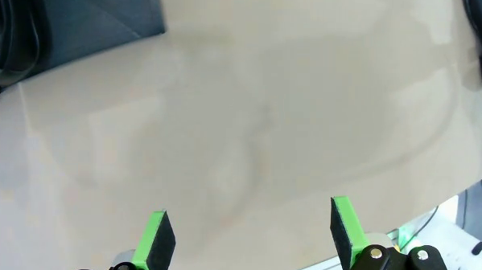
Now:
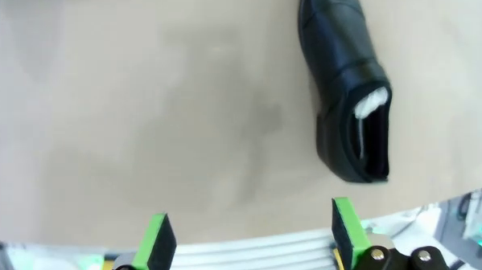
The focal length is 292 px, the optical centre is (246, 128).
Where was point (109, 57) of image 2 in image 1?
[145, 156]
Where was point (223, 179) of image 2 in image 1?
[262, 230]
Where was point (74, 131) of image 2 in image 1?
[129, 220]
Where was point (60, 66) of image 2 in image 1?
[103, 171]
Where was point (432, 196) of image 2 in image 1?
[445, 194]
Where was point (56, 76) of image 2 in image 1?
[102, 180]
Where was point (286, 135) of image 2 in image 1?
[306, 184]
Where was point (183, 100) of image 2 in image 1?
[216, 178]
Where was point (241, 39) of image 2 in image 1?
[253, 117]
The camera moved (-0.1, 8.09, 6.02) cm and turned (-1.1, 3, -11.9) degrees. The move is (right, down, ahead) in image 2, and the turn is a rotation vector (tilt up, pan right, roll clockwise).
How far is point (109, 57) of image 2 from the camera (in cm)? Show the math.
Match in image 1: (145, 156)
Lens distortion: too large to triangulate
Depth by eye ~ 30.0 cm
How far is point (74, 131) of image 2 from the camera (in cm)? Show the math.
Match in image 1: (129, 220)
Lens distortion: too large to triangulate
Depth by eye ~ 30.8 cm
